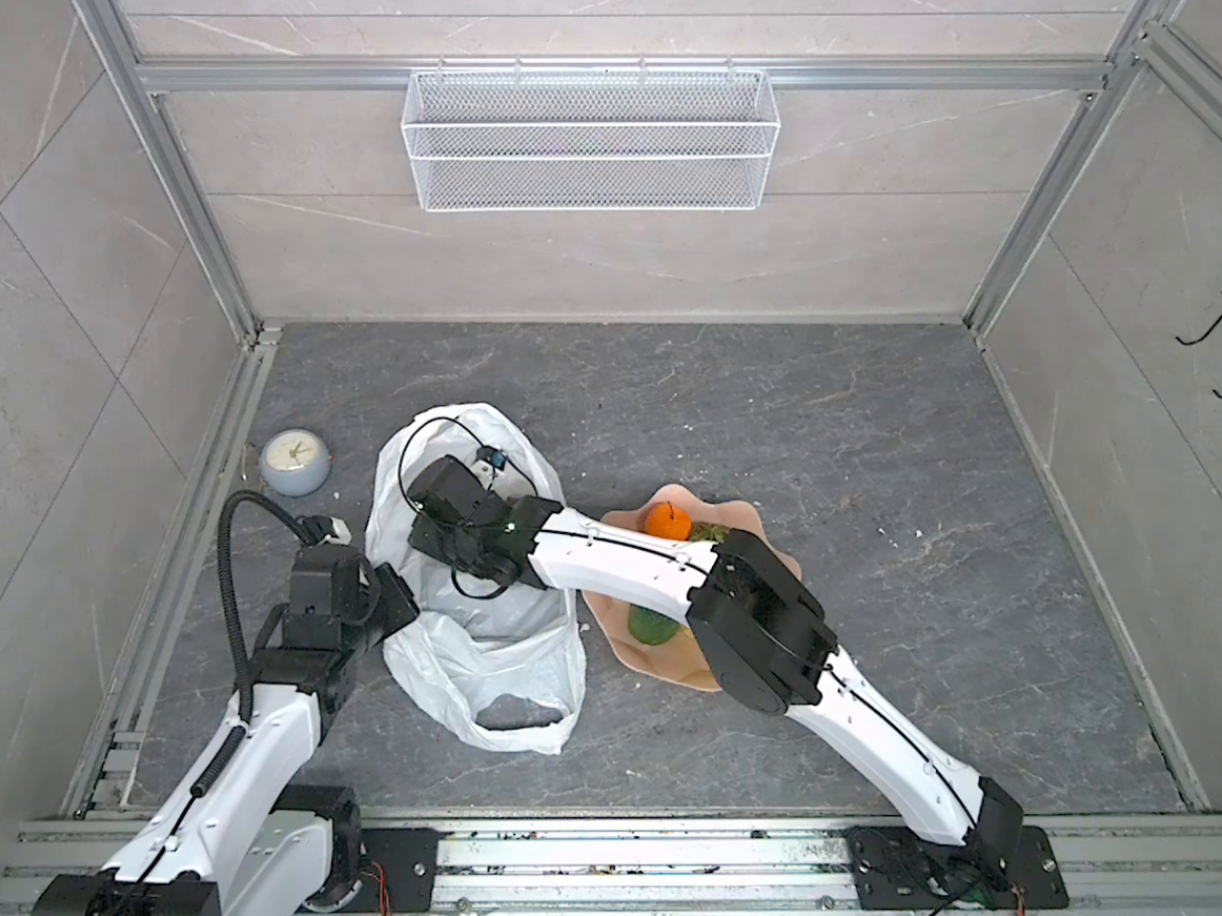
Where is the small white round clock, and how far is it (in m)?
(294, 462), 1.009 m
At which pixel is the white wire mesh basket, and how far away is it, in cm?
(691, 151), 95.1 cm
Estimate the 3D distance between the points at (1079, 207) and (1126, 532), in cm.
43.4
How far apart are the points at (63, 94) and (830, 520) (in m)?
1.03
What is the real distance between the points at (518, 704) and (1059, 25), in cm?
100.6
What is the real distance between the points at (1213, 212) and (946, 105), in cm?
31.6
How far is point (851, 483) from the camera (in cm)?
104.5
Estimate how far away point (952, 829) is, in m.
0.63
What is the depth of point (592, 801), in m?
0.80
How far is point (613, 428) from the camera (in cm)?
109.9
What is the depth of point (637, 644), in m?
0.86
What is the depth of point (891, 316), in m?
1.26
